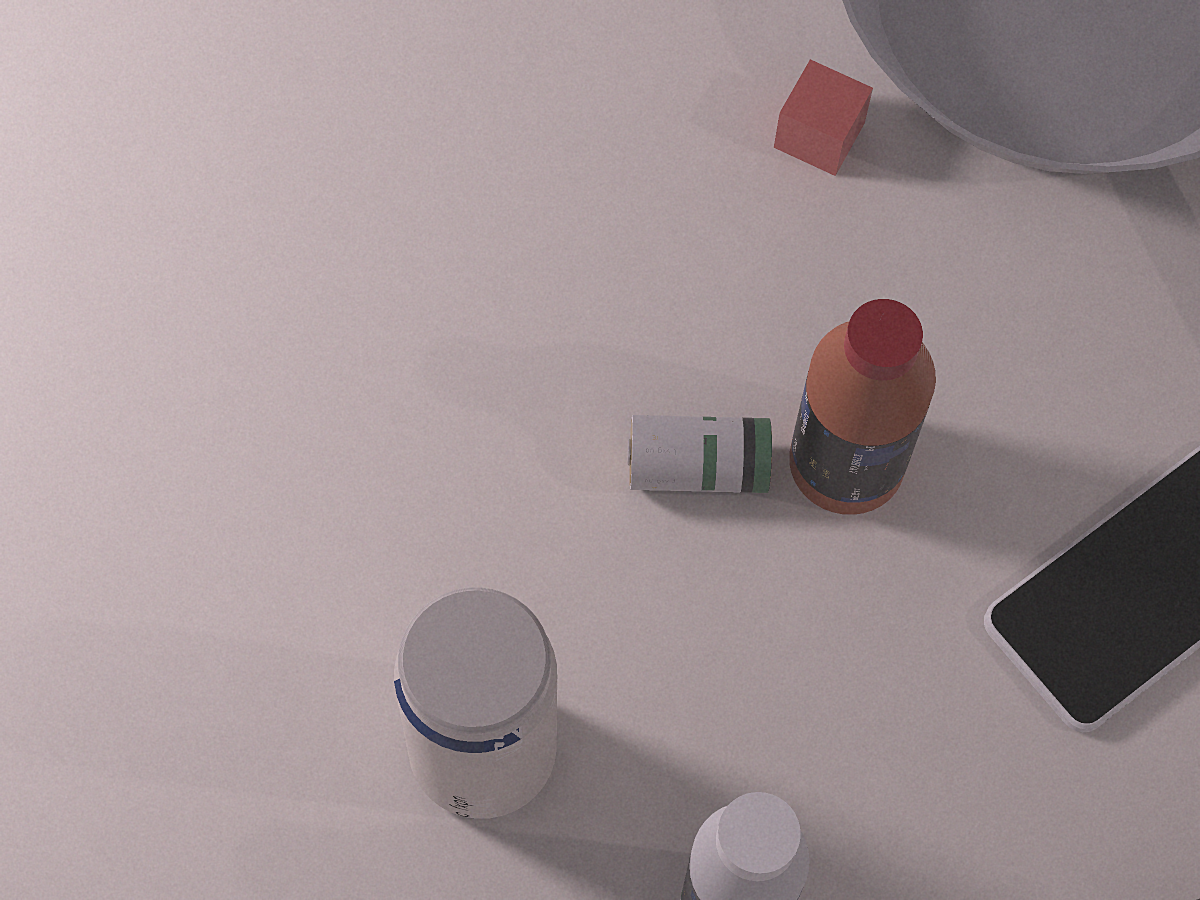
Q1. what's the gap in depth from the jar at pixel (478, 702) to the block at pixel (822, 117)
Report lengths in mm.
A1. Approximately 209 millimeters.

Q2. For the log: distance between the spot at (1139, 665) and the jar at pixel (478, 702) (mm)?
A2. Approximately 309 millimeters.

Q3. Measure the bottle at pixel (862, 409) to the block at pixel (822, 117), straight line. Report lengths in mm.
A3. Approximately 191 millimeters.

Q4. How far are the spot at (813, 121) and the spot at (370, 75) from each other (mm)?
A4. Approximately 213 millimeters.

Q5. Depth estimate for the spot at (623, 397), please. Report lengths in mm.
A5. Approximately 1106 millimeters.

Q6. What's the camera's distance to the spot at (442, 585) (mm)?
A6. Approximately 1070 millimeters.

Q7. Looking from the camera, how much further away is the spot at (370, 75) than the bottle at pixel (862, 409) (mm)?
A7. Approximately 174 millimeters.

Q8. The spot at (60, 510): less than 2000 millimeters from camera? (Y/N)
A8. Y.

